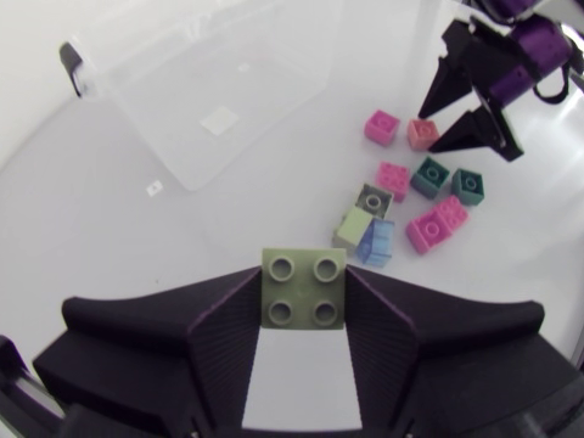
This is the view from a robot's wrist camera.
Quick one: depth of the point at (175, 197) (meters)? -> approximately 0.279 m
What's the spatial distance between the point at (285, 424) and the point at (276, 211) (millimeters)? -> approximately 197 mm
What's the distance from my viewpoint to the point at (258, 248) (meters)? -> approximately 0.251 m
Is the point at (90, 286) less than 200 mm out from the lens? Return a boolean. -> false
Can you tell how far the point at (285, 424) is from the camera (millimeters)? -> approximately 182 mm
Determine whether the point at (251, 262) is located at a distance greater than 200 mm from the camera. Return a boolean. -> true
